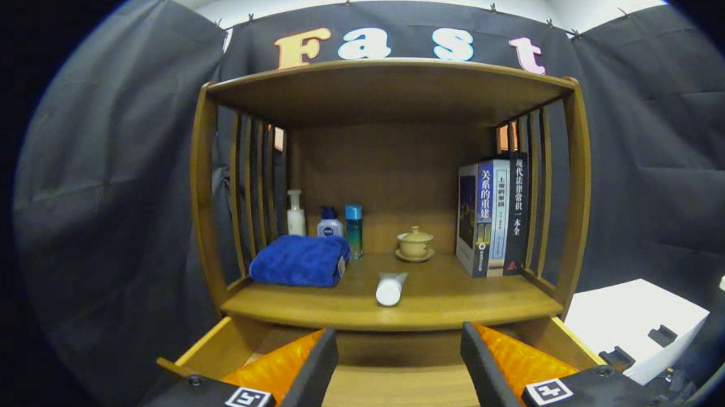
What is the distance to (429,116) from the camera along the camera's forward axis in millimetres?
597

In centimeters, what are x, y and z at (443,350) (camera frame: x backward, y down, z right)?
(-40.8, 31.7, 14.5)

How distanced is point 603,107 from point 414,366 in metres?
1.671

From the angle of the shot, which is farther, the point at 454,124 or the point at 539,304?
the point at 454,124

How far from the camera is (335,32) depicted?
1.108 metres

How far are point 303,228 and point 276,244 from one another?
0.444 ft

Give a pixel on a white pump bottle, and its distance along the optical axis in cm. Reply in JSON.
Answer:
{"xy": [296, 214], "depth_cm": 69.1}

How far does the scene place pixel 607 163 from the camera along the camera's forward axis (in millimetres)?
920

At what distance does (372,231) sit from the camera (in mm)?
722

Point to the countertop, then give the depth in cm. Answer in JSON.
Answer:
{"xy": [471, 298], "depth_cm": 39.2}

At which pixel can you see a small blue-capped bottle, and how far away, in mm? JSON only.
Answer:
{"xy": [330, 224], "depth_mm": 673}

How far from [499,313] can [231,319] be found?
0.440 metres

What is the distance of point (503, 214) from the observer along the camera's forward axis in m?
0.470

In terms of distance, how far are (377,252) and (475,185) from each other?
0.355 metres

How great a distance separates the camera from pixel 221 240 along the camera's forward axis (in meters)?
1.095

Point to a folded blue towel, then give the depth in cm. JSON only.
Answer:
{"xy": [300, 260], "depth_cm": 49.4}

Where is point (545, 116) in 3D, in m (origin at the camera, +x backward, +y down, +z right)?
(-0.405, -0.210, 0.349)

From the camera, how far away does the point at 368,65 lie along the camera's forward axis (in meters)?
0.322

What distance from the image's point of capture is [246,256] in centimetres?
50.2

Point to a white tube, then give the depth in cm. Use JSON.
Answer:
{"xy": [390, 289], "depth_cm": 39.2}

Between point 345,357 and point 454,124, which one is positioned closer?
point 345,357

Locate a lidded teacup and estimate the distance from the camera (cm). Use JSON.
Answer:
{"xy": [414, 243], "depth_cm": 60.1}

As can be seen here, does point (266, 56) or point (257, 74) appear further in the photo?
point (266, 56)
